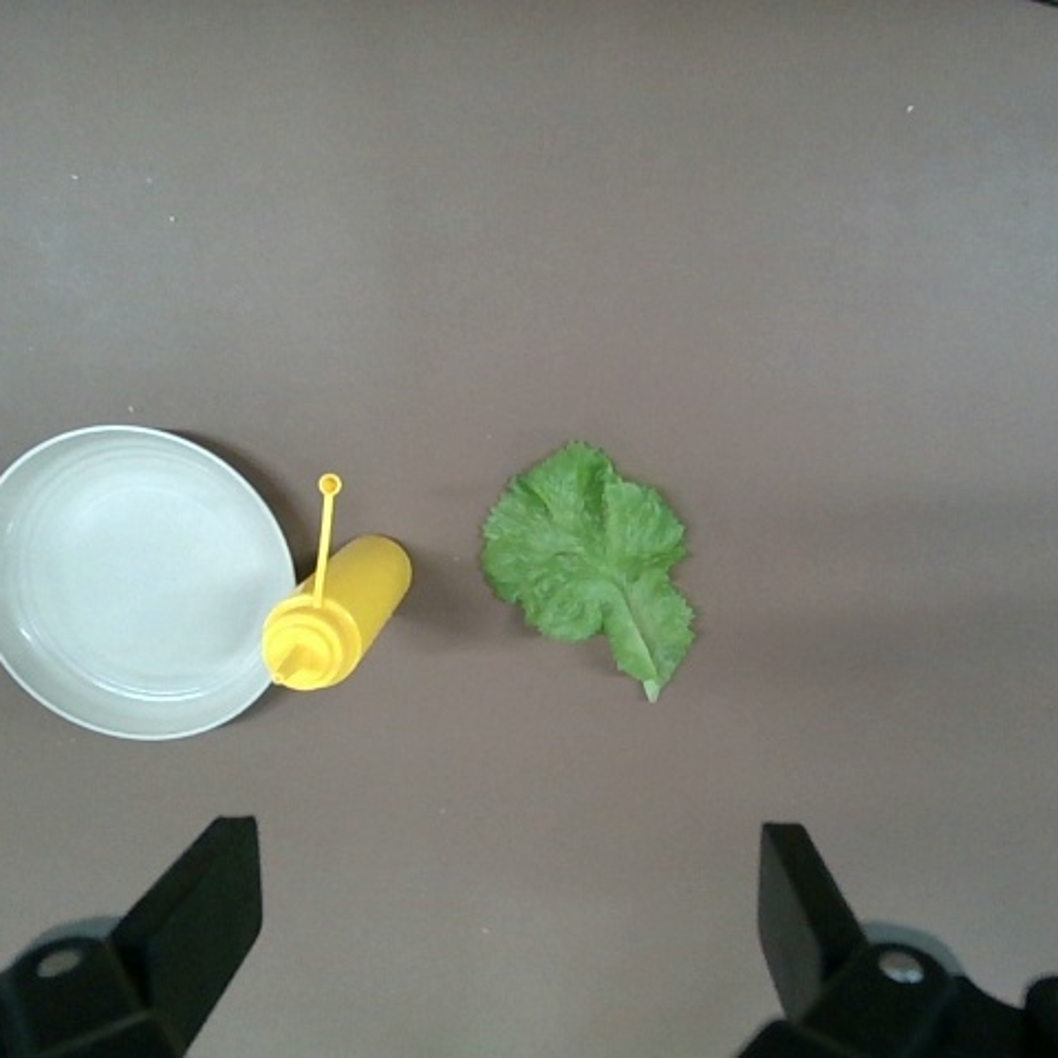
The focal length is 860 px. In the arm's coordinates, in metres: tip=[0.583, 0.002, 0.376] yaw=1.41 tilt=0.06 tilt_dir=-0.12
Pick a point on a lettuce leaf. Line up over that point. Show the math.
Lettuce leaf: at (585, 541)
Where the gripper would land: (548, 523)
Error right in the image ≈ 0.022 m
Error up in the image ≈ -0.011 m
Image right, in the arm's axes = (cos(yaw), sin(yaw)) = (cos(1.41), sin(1.41)) = (0.160, 0.987)
Image up, in the arm's axes = (-sin(yaw), cos(yaw)) = (-0.987, 0.160)
Move = error right · image right + error up · image up = 0.022 · (0.160, 0.987) + (-0.011) · (-0.987, 0.160) = (0.014, 0.020) m
New position = tip + move = (0.583, 0.002) + (0.014, 0.020) = (0.597, 0.022) m
Distance to move = √(0.014² + 0.020²) = 0.024 m
Lined up already (within 0.02 m)? 0.024 ≥ 0.02, so no
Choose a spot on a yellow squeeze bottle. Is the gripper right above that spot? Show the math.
Yellow squeeze bottle: at (327, 627)
Where the gripper would land: (548, 523)
Error right in the image ≈ -0.101 m
Error up in the image ≈ -0.023 m
Image right, in the arm's axes = (cos(yaw), sin(yaw)) = (cos(1.41), sin(1.41)) = (0.160, 0.987)
Image up, in the arm's axes = (-sin(yaw), cos(yaw)) = (-0.987, 0.160)
Move = error right · image right + error up · image up = -0.101 · (0.160, 0.987) + (-0.023) · (-0.987, 0.160) = (0.007, -0.103) m
New position = tip + move = (0.583, 0.002) + (0.007, -0.103) = (0.590, -0.101) m
Distance to move = √(0.007² + (-0.103)²) = 0.103 m
Lined up (within 0.02 m)? 0.103 ≥ 0.02, so no
